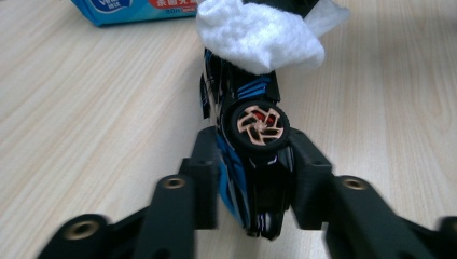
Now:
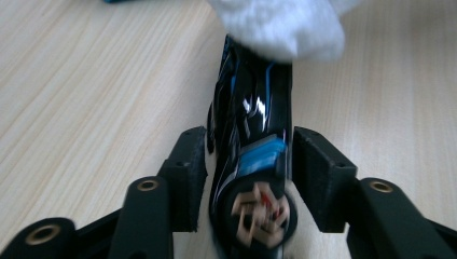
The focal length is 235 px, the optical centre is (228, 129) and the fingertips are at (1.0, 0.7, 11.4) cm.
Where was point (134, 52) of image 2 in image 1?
[119, 73]
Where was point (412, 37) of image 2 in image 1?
[382, 69]
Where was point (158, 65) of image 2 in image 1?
[142, 86]
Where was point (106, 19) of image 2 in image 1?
[94, 42]
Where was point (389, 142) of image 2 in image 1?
[365, 166]
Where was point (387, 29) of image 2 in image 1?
[360, 61]
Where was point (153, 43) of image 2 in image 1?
[139, 65]
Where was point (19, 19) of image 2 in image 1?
[6, 38]
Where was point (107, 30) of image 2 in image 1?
[94, 52]
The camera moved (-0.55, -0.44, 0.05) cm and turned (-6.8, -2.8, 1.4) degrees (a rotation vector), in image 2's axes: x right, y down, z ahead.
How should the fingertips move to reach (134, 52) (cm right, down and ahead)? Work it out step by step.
In image 1: (119, 73)
Lens distortion: small
Without the rotation = (119, 73) rotated by (6.8, 2.8, -1.4) degrees = (127, 47)
Parallax in x = 127 − 134 = -7 px, too small to triangulate
Depth by eye ≈ 19.0 cm
Right of the camera = (x − centre x) × depth ÷ focal length = (134 − 228) × 19.0 ÷ 235 = -7.6 cm
Down from the camera = (y − centre y) × depth ÷ focal length = (52 − 129) × 19.0 ÷ 235 = -6.2 cm
Offset = (right, down, depth) − fingertips = (-7.6, -6.2, 19.0) − (1.0, 0.7, 11.4) = (-8.6, -6.9, 7.6) cm
Would closing now pinch that exact spot? no
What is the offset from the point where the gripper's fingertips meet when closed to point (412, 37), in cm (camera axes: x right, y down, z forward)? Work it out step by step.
In image 1: (382, 69)
Lens distortion: small
Without the rotation = (382, 69) rotated by (6.8, 2.8, -1.4) degrees = (404, 31)
Parallax in x = 404 − 412 = -8 px, too small to triangulate
Depth by eye ≈ 17.4 cm
Right of the camera ≈ 13.8 cm
Down from the camera ≈ -6.9 cm
Offset = (right, down, depth) − fingertips = (13.8, -6.9, 17.4) − (1.0, 0.7, 11.4) = (12.8, -7.6, 6.0) cm
Would closing now pinch that exact spot? no
